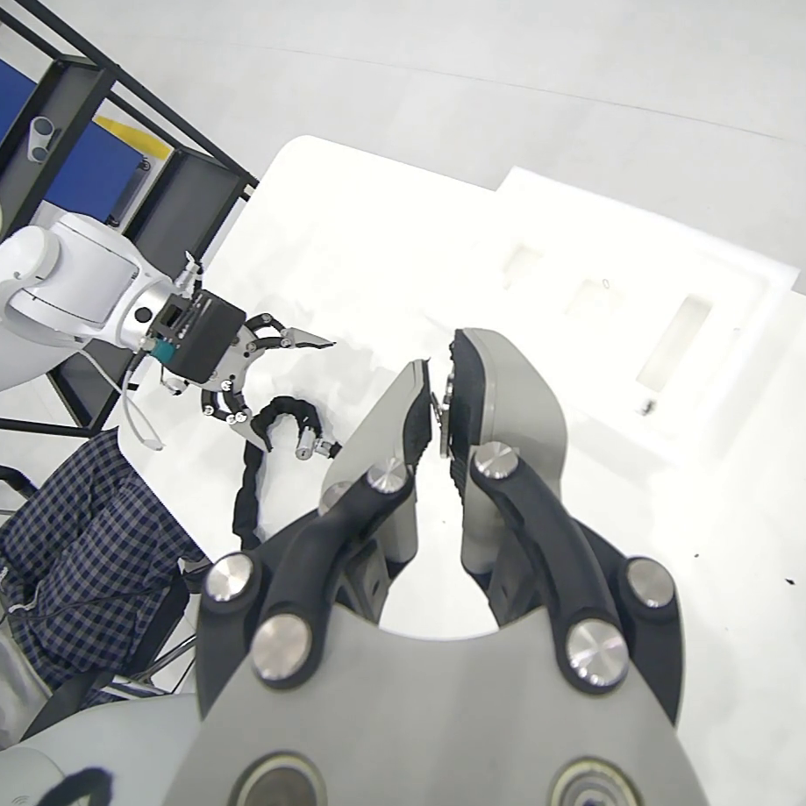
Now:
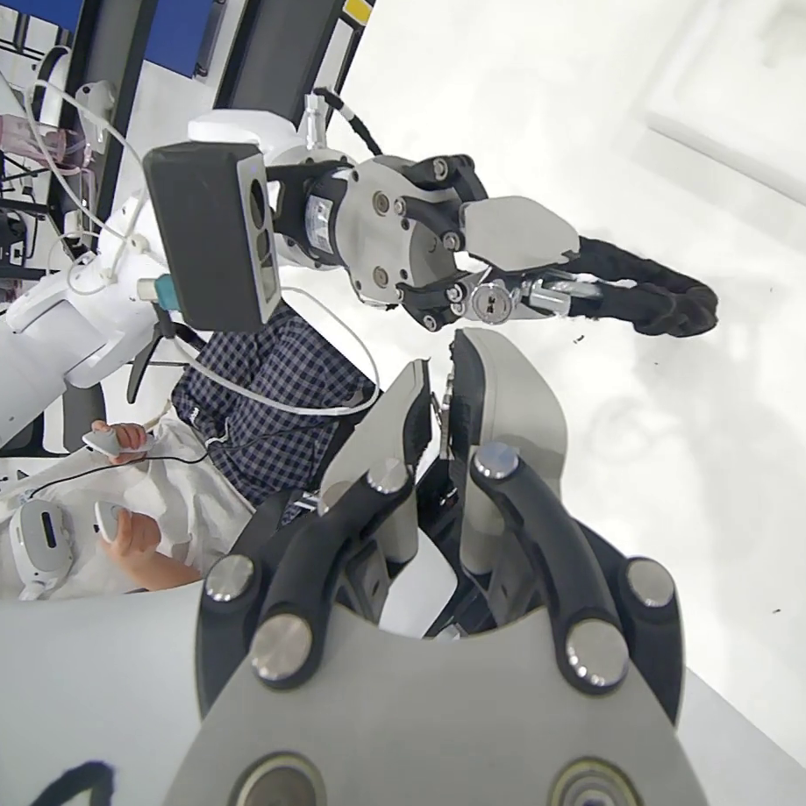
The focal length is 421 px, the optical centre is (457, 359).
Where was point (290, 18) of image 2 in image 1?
[194, 197]
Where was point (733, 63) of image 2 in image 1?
[486, 282]
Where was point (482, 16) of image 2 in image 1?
[324, 228]
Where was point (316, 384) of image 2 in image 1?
[146, 543]
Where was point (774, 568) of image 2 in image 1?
hidden
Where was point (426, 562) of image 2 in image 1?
hidden
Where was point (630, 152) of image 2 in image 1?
[424, 339]
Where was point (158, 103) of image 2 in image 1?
hidden
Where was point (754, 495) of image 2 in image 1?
hidden
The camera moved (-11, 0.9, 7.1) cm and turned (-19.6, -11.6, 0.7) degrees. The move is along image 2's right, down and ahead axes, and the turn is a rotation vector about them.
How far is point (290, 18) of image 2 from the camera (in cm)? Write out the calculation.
Same point in image 1: (194, 197)
Lens distortion: too large to triangulate
Estimated depth: about 96.7 cm
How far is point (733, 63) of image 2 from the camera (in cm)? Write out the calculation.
Same point in image 1: (486, 282)
Lens distortion: too large to triangulate
Estimated depth: about 32.3 cm
